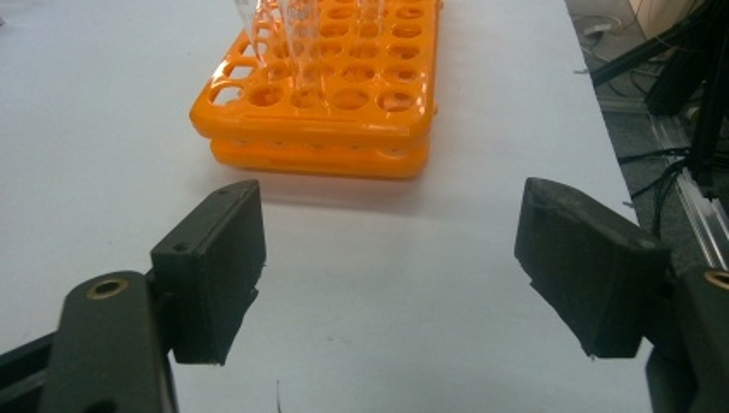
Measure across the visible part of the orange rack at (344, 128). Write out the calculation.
Actual size ≈ 12.1 cm
Opposite edges: (212, 79), (431, 90)
Size in the image = √((431 − 212)² + (90 − 79)²) = 219 px
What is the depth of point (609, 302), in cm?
7.2
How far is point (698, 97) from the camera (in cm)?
115.7
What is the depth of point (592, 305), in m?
0.076
